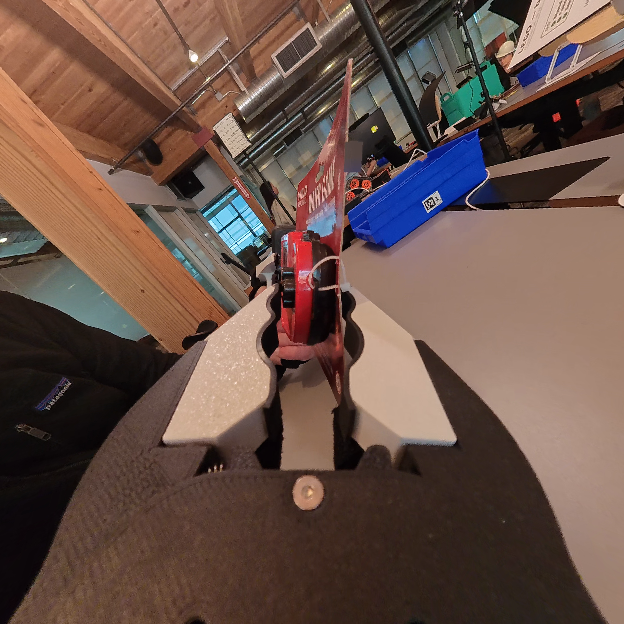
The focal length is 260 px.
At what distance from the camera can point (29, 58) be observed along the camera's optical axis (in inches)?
93.16

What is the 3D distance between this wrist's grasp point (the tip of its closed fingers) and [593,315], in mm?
224

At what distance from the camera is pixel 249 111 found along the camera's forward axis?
4087 millimetres

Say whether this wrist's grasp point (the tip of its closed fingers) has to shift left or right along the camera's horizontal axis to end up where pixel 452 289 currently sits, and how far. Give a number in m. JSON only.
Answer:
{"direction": "right", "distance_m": 0.183}

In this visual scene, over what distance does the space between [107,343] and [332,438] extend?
38.3 centimetres

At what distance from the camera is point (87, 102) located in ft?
10.15

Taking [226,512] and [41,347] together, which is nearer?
[226,512]

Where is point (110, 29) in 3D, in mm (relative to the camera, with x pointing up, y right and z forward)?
(2764, -1978, 2563)

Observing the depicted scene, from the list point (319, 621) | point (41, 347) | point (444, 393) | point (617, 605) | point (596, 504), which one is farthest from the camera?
point (41, 347)

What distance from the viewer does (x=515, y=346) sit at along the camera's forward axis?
0.728ft

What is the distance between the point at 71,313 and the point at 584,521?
13.528 ft

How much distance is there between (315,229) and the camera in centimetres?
16.1

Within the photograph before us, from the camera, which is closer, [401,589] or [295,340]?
[401,589]

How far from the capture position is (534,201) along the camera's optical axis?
39.2 centimetres

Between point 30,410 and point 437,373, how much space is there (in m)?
0.39

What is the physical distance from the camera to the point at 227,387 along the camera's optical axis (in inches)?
2.96

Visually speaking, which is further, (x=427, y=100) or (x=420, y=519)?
(x=427, y=100)

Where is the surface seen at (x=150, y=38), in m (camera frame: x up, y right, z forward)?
(3.086, -1.823, 2.958)

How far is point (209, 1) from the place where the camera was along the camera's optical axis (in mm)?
3014

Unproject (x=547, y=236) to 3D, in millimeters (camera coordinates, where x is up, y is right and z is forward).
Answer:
(89, 277, 308)

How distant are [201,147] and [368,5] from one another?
453.7 cm

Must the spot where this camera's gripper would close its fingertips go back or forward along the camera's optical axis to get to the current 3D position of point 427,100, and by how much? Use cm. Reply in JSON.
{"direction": "forward", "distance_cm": 251.1}

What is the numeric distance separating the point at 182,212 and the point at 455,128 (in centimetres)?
445.1

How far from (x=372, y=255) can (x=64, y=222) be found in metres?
0.84

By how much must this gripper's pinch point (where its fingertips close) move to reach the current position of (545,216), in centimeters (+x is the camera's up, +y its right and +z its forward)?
(10.9, 30.4, 18.9)

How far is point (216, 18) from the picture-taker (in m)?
3.26

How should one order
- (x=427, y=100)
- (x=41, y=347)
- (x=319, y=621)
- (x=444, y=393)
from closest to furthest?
(x=319, y=621) → (x=444, y=393) → (x=41, y=347) → (x=427, y=100)
